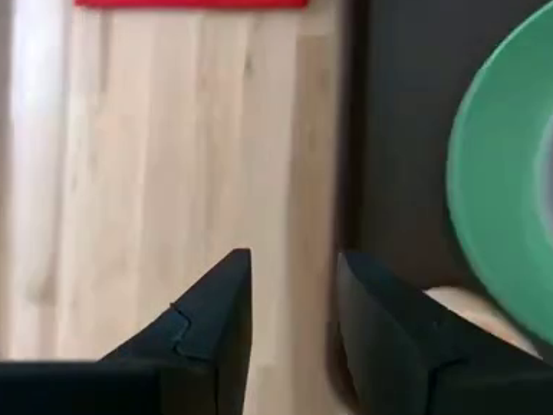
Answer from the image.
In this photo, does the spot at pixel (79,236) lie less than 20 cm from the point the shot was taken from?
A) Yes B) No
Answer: B) No
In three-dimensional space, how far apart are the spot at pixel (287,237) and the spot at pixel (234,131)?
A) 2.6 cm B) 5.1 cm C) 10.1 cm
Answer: C) 10.1 cm
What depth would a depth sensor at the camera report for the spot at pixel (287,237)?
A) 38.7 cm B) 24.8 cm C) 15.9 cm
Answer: A) 38.7 cm
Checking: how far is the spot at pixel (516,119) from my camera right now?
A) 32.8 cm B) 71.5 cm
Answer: A) 32.8 cm
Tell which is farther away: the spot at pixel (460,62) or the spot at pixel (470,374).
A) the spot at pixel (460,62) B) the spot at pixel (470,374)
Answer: A) the spot at pixel (460,62)
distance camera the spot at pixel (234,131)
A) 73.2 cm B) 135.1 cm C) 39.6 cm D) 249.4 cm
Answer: C) 39.6 cm
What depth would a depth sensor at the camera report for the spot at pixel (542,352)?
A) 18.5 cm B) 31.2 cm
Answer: B) 31.2 cm
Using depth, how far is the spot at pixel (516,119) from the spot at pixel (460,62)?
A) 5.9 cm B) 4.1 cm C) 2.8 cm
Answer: A) 5.9 cm
